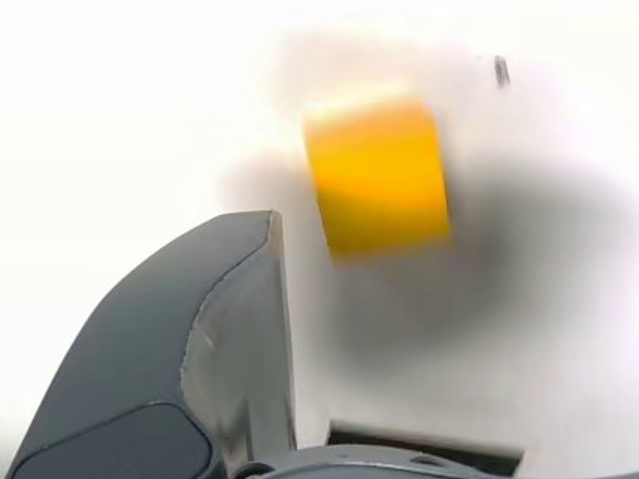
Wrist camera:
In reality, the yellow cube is 4.0 centimeters wide.
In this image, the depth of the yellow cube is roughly 18.4 centimeters.
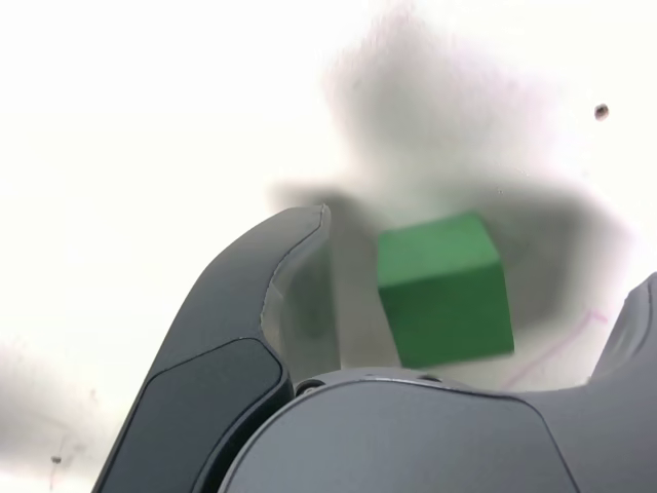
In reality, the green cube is 3.8 centimeters wide.
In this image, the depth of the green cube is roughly 12.8 centimeters.
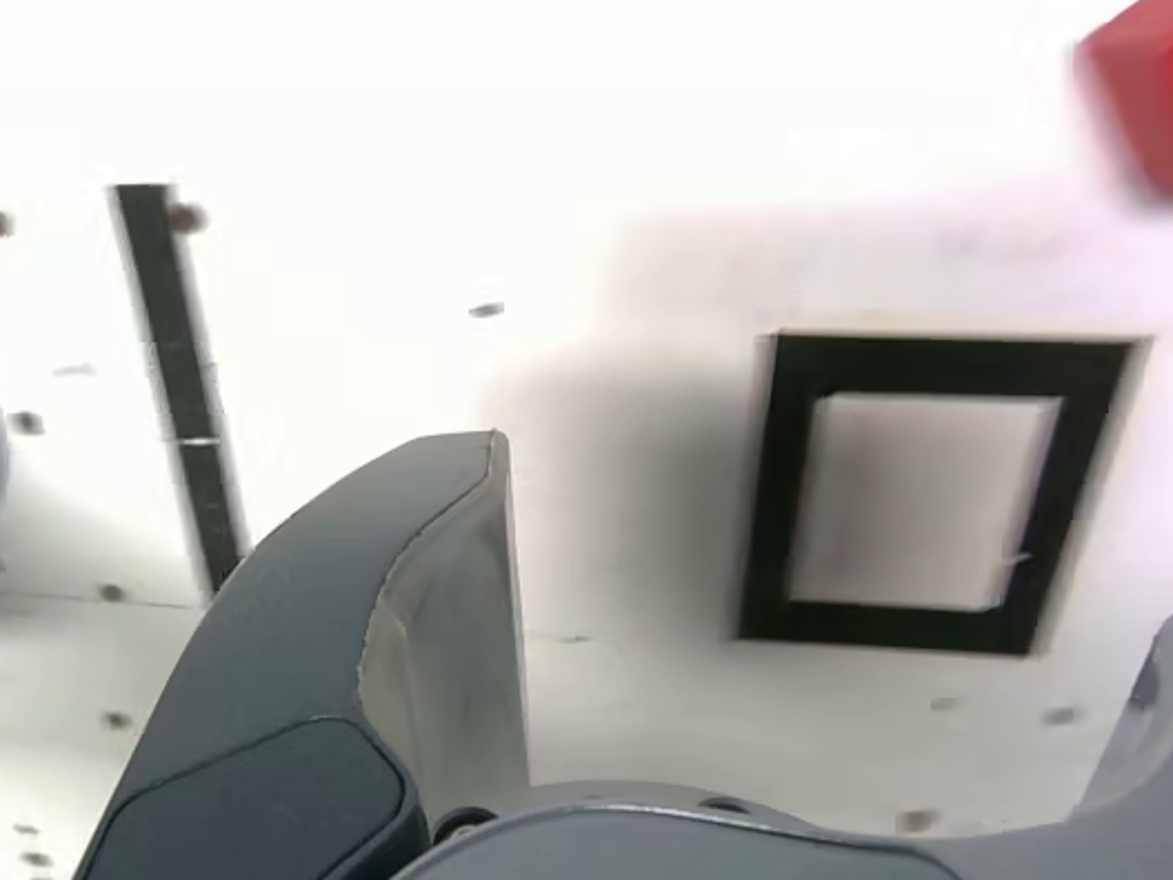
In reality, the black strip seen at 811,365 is 9.2 centimeters wide.
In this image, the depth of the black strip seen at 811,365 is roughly 24.5 centimeters.
